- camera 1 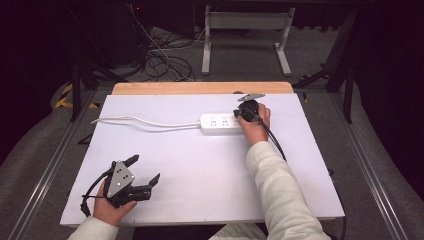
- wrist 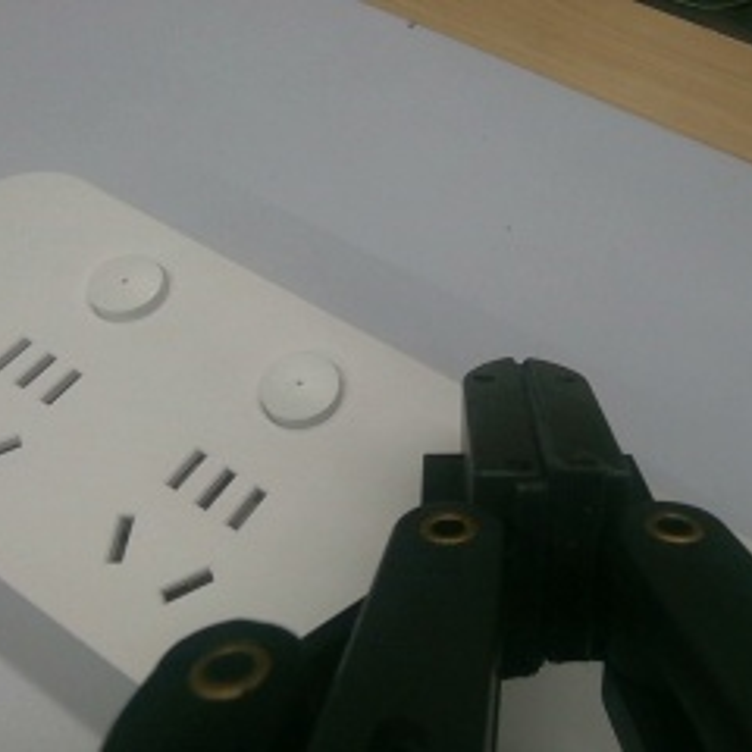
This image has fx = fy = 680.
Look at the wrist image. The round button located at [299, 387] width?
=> 1.4 centimetres
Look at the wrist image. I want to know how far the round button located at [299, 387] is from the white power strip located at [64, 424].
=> 4.0 centimetres
